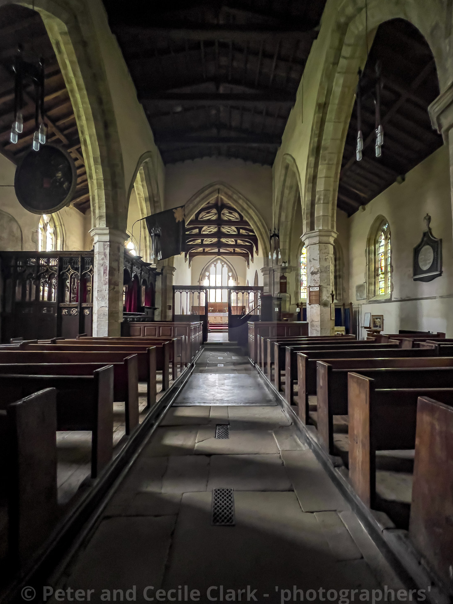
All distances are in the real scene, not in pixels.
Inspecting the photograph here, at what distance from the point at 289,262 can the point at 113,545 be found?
1137 cm

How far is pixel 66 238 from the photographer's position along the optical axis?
1065 cm

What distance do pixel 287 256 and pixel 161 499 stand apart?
10.3 metres

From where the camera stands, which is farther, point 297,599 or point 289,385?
point 289,385

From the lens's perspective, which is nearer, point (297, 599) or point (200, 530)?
point (297, 599)

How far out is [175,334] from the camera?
6.21m

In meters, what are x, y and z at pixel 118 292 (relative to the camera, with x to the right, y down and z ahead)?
(-2.22, -0.20, 6.42)

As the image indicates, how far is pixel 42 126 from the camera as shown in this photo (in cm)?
346

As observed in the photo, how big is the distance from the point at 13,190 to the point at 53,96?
8.48ft

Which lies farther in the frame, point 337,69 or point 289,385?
point 337,69

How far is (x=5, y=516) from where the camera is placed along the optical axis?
127 cm

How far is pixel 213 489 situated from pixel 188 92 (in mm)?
8998

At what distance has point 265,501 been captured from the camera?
1.53m

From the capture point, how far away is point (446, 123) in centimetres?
268

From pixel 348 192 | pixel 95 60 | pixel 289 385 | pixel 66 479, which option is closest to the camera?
pixel 66 479

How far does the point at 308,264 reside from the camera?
6769 mm

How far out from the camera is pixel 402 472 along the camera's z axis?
1.74 m

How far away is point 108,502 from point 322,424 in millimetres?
1299

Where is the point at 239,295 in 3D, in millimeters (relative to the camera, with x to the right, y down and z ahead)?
(1015, -477, 23877)

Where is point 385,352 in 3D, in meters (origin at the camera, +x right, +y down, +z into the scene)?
(1.43, 0.45, 2.81)

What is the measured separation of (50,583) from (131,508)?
451mm

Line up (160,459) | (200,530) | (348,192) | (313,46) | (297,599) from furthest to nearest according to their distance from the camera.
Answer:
(348,192) → (313,46) → (160,459) → (200,530) → (297,599)

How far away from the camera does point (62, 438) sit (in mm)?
2299
